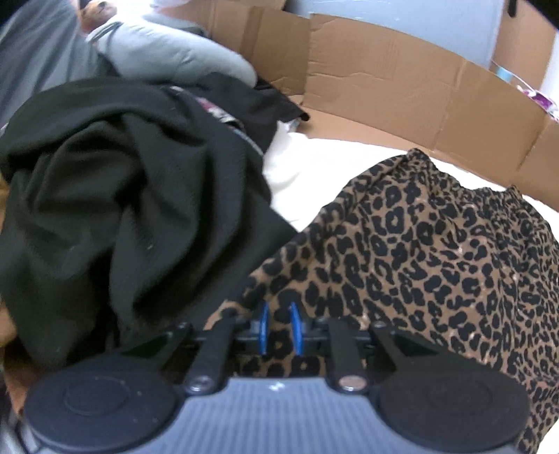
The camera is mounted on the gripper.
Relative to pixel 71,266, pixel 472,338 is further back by 7.5cm.
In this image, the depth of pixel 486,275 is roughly 22.8cm.
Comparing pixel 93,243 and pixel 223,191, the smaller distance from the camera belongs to pixel 93,243.
